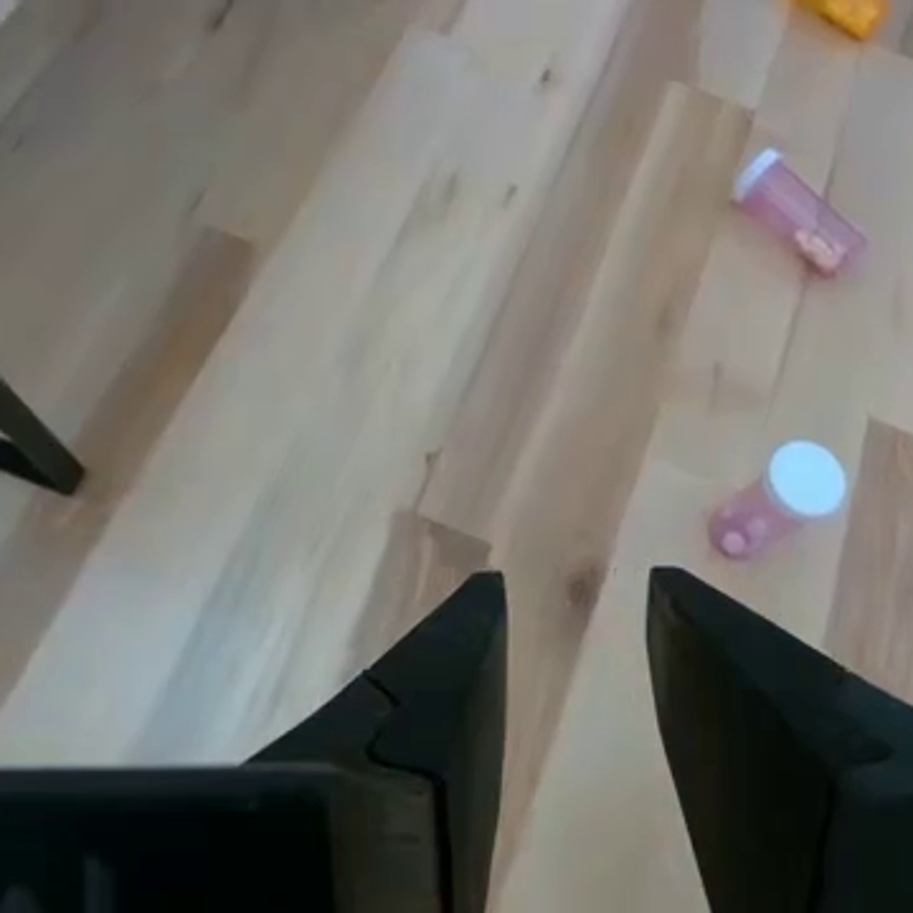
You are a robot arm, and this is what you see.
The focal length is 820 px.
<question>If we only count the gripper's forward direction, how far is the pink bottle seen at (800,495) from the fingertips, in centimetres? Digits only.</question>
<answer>15.1</answer>
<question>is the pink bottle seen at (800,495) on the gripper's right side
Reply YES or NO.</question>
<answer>YES</answer>
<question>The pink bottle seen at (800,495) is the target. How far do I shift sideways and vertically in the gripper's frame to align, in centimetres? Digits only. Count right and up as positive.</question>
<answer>[8.7, -4.5]</answer>
